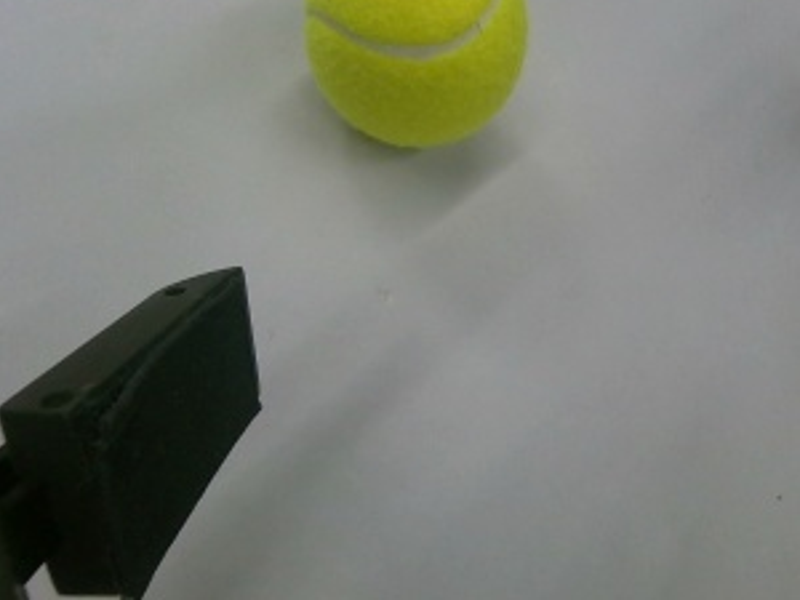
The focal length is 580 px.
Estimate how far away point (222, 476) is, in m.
0.14
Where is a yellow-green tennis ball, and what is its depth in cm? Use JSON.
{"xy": [414, 20], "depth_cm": 14.2}
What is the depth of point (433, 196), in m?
0.19
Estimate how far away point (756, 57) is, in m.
0.28
